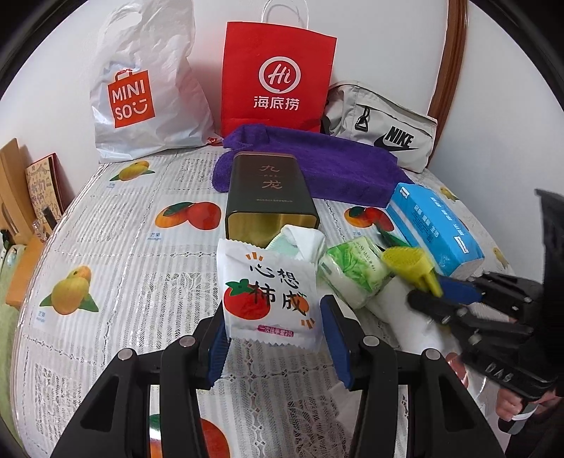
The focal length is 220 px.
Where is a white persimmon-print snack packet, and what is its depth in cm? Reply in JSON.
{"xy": [270, 294], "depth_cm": 10.5}
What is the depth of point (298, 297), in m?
0.113
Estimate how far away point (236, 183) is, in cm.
19.6
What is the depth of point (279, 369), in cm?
14.4
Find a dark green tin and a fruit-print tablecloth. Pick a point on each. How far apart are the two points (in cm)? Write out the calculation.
Dark green tin: at (268, 194), depth ≈ 18.8 cm
Fruit-print tablecloth: at (116, 247), depth ≈ 19.7 cm
Offset in the image plane ≈ 18.1 cm
Depth offset = 19.7 - 18.8 = 0.9 cm
Total distance = √(offset in the image plane² + depth offset²) = √(18.1² + 0.9²) = 18.1 cm
